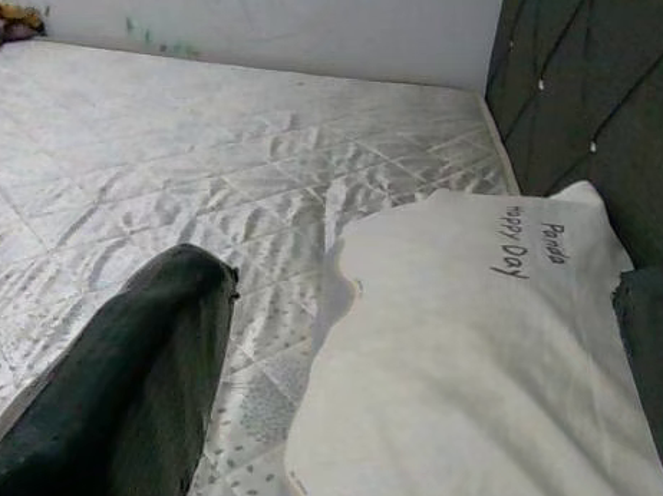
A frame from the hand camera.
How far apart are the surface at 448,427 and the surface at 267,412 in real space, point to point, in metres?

Straight line: 0.256 m.

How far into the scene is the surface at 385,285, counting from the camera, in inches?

It's roughly 20.2 in from the lens.

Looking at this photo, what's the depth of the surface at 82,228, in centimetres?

81.1 cm or so.

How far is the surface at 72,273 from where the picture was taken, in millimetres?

Maybe 733 mm.

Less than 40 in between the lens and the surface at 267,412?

yes

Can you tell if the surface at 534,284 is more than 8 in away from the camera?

yes

